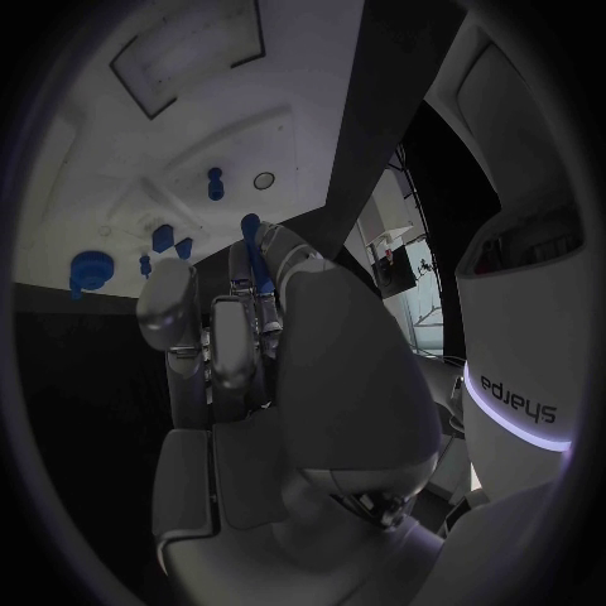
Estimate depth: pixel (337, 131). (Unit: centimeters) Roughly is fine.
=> 13 centimeters
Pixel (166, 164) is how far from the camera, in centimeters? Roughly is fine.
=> 9 centimeters
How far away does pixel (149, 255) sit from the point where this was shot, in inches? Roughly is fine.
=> 7 inches
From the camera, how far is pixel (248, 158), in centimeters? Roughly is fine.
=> 12 centimeters
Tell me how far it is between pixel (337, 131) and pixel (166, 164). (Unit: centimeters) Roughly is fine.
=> 15 centimeters
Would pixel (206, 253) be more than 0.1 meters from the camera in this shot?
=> Yes
